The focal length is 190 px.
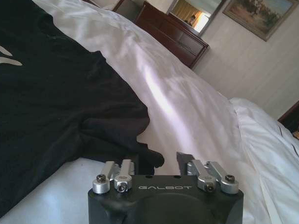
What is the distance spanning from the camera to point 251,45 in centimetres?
293.6

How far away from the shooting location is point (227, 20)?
2958 mm

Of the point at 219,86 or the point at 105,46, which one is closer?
the point at 105,46

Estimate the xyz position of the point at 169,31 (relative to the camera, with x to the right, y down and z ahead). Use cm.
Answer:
(29.2, -118.5, 282.6)

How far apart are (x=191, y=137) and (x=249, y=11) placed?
10.553 feet

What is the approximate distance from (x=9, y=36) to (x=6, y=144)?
235 mm

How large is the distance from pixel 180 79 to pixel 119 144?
557 millimetres

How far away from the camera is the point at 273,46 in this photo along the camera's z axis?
2842 mm

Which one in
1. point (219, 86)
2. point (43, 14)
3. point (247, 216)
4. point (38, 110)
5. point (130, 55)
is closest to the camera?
point (38, 110)

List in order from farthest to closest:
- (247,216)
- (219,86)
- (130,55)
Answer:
(219,86) → (130,55) → (247,216)

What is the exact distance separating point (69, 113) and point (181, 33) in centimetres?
283.2

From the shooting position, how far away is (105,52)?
0.517 meters

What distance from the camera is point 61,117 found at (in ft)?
0.755

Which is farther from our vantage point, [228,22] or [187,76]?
[228,22]

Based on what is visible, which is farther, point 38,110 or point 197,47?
point 197,47

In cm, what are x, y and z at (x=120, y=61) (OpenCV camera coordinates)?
(-8.0, -14.0, 53.6)

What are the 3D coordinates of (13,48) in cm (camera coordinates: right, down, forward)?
(-20.8, -9.7, 29.1)

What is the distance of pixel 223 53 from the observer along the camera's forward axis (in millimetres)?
3086

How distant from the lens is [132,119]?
326 millimetres

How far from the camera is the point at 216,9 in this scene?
2.934 m

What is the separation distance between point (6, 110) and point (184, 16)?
3.371 meters

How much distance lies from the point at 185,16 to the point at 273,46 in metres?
1.412

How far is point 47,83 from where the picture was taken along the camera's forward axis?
27.1 centimetres
